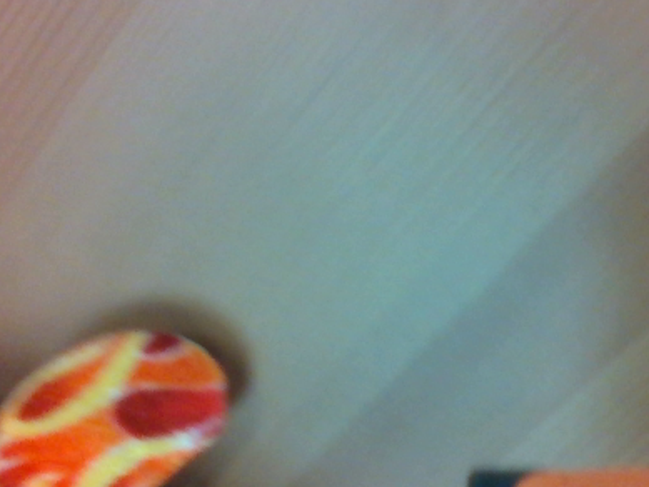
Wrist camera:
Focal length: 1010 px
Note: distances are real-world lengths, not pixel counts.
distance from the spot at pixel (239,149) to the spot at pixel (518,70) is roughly 6.3 cm
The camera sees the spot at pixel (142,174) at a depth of 23.1 cm.
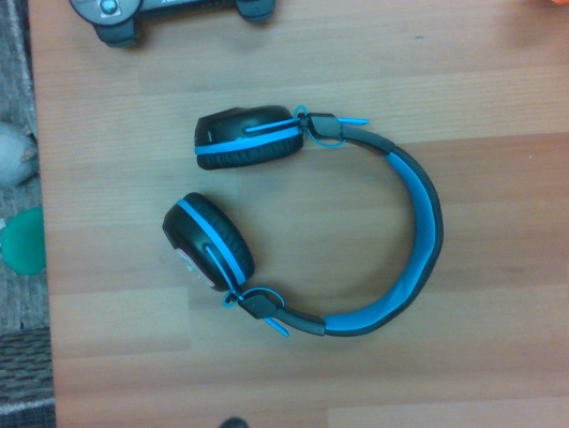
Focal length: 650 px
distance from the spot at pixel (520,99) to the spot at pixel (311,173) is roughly 14.7 cm
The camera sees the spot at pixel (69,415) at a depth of 43.4 cm.
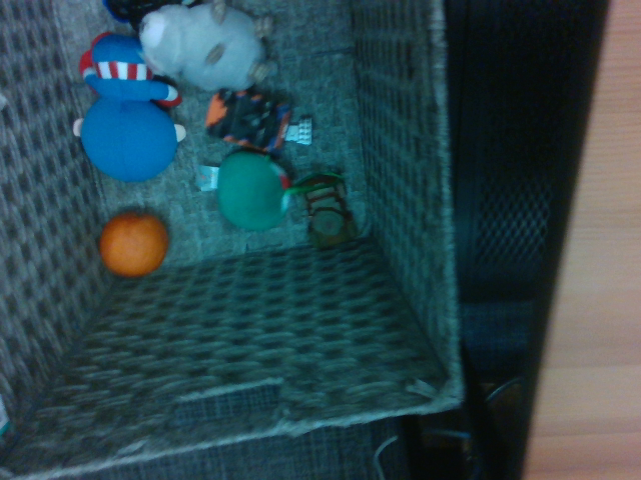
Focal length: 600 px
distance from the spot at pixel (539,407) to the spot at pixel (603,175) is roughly 13.6 cm
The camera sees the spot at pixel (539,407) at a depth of 34.3 cm.
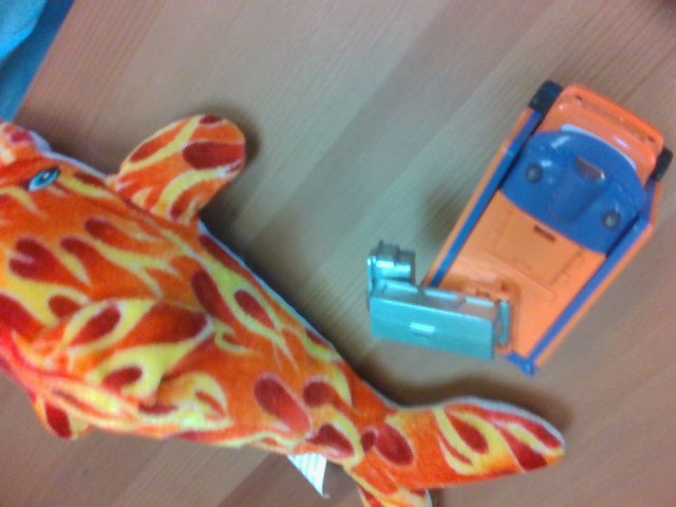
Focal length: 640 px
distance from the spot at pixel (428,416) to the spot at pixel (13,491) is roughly 29.3 cm
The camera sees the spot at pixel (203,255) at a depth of 28.5 cm.
